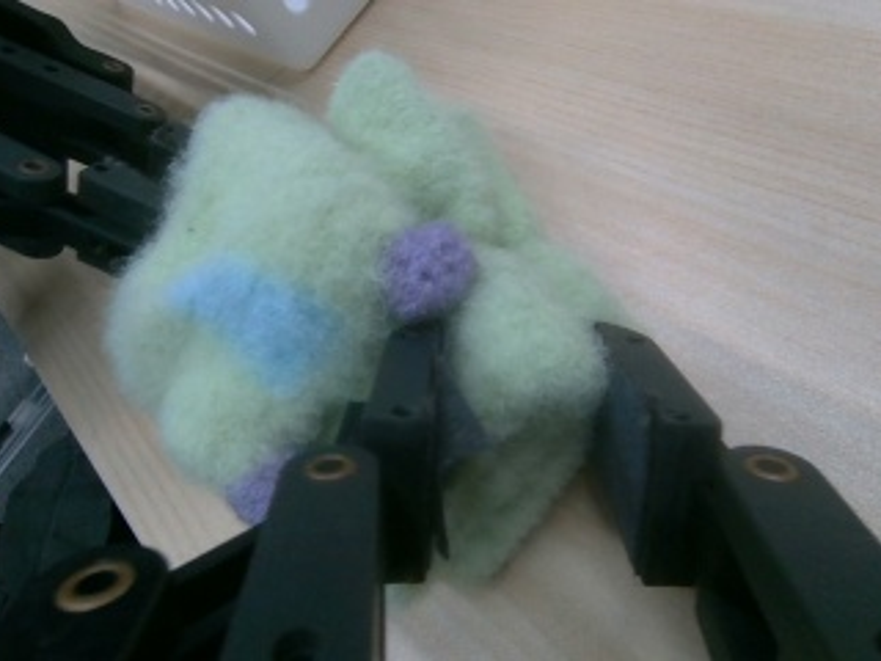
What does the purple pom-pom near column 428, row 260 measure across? About 1.4 centimeters.
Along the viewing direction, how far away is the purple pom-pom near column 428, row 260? About 9.0 centimeters.
